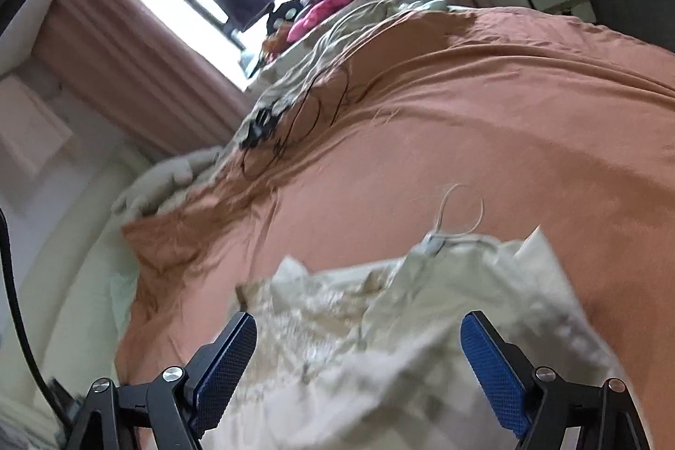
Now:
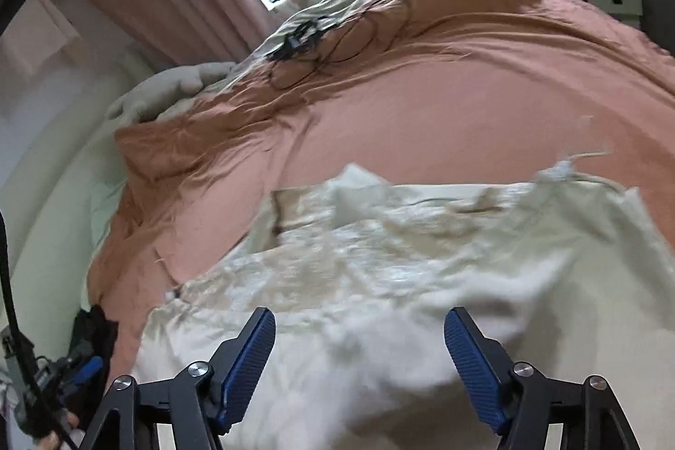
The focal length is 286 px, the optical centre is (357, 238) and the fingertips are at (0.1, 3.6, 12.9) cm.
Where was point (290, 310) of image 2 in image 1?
[250, 383]
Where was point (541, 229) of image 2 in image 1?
[423, 302]
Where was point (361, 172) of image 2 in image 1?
[292, 264]
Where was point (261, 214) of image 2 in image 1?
[230, 306]
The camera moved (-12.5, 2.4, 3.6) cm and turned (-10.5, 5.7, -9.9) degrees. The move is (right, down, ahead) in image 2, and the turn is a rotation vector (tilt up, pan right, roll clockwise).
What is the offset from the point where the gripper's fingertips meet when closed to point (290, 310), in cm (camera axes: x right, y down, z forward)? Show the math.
In image 1: (250, 383)
Lens distortion: too large to triangulate
Depth by eye ≈ 28.2 cm
Right of the camera ≈ -7.0 cm
Down from the camera ≈ 7.4 cm
Offset = (right, down, depth) − fingertips = (-7.0, 7.4, 28.2) − (0.1, 3.6, 12.9) = (-7.1, 3.8, 15.3) cm
Would closing now pinch that exact spot? no
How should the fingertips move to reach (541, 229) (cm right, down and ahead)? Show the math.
In image 1: (423, 302)
Lens distortion: too large to triangulate
Depth by eye ≈ 20.3 cm
Right of the camera ≈ 15.4 cm
Down from the camera ≈ -0.7 cm
Offset = (right, down, depth) − fingertips = (15.4, -0.7, 20.3) − (0.1, 3.6, 12.9) = (15.3, -4.3, 7.4) cm
Would closing now pinch that exact spot? no
